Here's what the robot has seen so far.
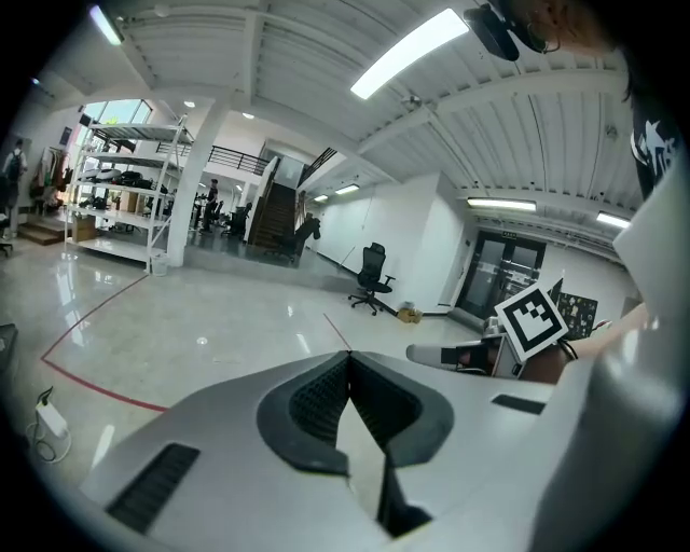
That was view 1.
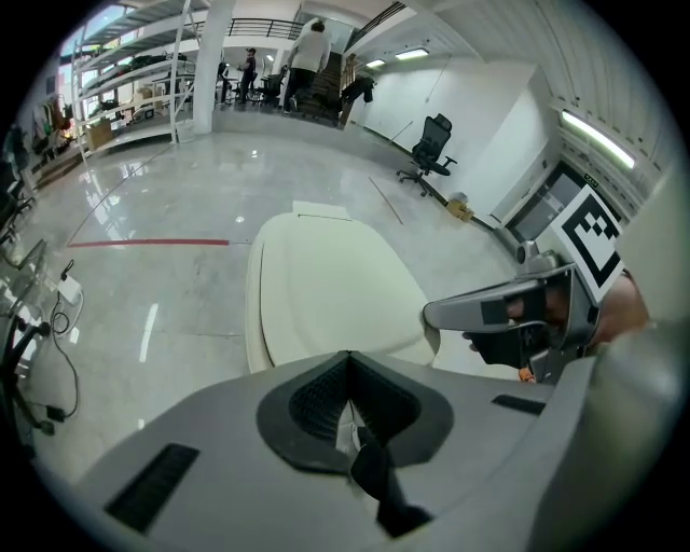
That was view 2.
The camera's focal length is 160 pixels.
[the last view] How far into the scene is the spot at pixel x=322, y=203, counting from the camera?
Roughly 3.3 feet from the viewpoint.
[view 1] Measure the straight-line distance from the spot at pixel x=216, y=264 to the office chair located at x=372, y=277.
Roughly 8.7 feet in a straight line.
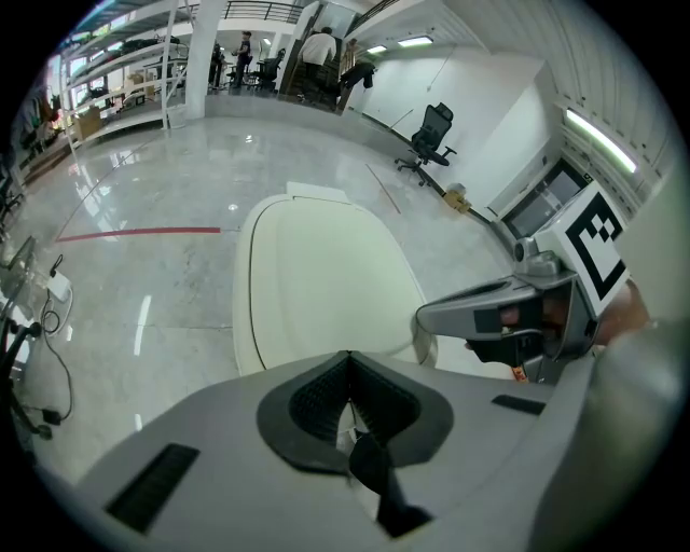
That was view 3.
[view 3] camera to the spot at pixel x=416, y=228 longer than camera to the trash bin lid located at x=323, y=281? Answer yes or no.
yes
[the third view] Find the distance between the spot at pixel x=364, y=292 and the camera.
It's about 0.5 feet away.
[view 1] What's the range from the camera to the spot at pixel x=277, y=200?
The spot at pixel x=277, y=200 sits about 19.2 feet away.
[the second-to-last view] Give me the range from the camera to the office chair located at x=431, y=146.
6.1 feet.
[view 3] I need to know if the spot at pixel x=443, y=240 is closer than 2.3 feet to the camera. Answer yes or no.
no
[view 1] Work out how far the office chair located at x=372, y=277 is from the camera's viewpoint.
The office chair located at x=372, y=277 sits about 9.6 feet away.
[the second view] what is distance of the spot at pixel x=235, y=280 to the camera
Around 1.7 feet.
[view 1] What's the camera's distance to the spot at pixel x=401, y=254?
Somewhere near 9.7 feet.
